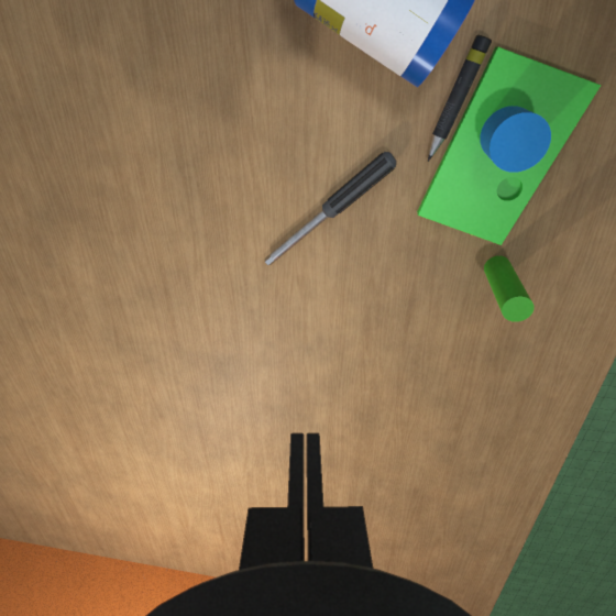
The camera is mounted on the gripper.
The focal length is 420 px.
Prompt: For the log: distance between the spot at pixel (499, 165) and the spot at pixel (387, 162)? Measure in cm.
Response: about 8.9cm

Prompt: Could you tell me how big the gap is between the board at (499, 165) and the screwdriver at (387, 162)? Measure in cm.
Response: about 3.5cm

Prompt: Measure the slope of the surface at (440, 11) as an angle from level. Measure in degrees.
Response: about 18 degrees

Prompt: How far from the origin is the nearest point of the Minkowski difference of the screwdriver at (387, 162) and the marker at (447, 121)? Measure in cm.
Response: about 2.6cm

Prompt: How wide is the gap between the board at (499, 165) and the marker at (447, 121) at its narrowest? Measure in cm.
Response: about 0.5cm

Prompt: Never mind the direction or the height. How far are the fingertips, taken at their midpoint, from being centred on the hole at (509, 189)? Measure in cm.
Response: about 13.2cm

